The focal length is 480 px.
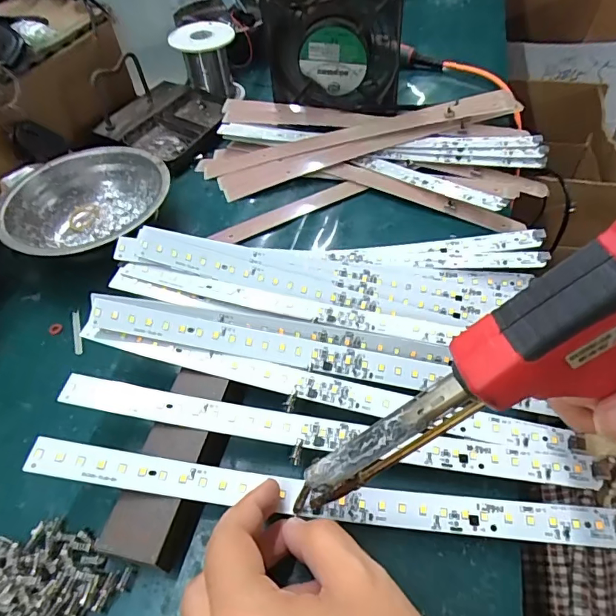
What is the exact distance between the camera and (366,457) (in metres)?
0.201

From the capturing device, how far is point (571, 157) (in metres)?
1.103

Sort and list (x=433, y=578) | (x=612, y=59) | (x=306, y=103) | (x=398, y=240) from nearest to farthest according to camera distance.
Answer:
(x=433, y=578)
(x=398, y=240)
(x=306, y=103)
(x=612, y=59)

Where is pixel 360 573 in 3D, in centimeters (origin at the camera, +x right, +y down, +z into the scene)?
(1.9, 9.7, 17.3)

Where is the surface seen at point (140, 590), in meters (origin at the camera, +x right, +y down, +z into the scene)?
(-0.079, 0.134, 0.226)

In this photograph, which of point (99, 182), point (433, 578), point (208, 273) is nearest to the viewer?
point (433, 578)

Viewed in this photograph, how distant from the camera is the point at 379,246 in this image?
0.355 m

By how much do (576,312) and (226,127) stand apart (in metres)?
0.387

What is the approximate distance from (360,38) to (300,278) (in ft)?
0.796

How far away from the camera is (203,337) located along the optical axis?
286mm

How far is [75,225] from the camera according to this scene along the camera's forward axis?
41.1cm

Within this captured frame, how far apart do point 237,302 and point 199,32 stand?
34.8 centimetres

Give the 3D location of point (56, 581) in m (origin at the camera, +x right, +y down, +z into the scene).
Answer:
(-0.118, 0.128, 0.225)

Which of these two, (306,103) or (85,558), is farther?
(306,103)

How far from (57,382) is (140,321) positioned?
0.241ft

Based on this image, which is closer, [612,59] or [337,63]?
[337,63]

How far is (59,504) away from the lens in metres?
0.254

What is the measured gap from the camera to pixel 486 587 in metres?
0.215

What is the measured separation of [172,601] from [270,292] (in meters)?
0.177

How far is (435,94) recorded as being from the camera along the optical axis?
1.701 ft

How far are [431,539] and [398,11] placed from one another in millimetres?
408

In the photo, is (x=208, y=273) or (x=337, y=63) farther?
(x=337, y=63)

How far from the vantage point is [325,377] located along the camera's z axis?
277 millimetres
